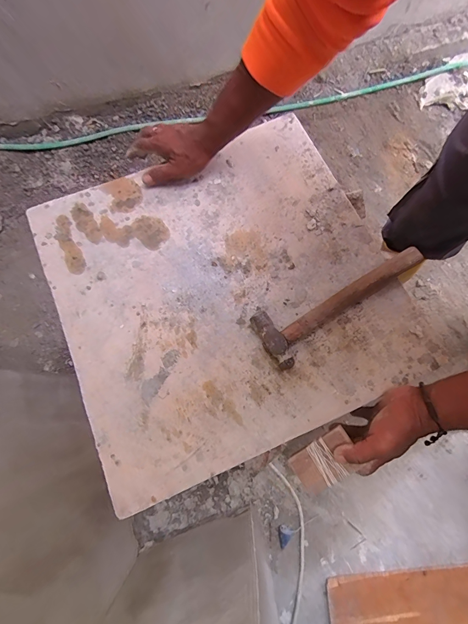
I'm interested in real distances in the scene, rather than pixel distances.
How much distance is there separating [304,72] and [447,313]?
3.122ft

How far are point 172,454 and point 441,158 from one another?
2.142 ft

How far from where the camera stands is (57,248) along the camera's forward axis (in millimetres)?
530

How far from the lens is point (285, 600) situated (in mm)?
868

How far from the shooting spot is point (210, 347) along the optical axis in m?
0.48

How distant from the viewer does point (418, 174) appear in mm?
1182

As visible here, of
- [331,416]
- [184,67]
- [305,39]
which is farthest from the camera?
[184,67]

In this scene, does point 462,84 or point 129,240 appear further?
point 462,84

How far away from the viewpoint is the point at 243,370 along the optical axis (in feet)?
1.54

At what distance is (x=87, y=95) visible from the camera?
1.04 metres

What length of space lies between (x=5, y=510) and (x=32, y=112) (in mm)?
1167

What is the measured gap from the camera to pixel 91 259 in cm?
52.4

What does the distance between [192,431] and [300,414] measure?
0.15 metres

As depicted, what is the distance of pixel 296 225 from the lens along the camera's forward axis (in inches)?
20.53

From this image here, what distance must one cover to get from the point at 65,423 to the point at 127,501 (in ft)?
1.11

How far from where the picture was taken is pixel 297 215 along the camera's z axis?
0.53 meters

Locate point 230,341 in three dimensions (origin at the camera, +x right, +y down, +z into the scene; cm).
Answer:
(-0.3, 4.3, 48.0)

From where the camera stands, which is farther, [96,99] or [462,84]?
[462,84]

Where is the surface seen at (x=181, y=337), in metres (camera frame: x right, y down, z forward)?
(-0.077, 0.038, 0.486)

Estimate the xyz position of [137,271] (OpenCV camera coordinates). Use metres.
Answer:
(-0.150, -0.064, 0.513)

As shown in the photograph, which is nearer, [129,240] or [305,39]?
[305,39]

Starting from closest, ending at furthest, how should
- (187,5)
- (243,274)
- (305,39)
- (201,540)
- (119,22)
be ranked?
(305,39) → (243,274) → (201,540) → (119,22) → (187,5)

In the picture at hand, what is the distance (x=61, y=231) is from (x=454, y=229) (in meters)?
0.71
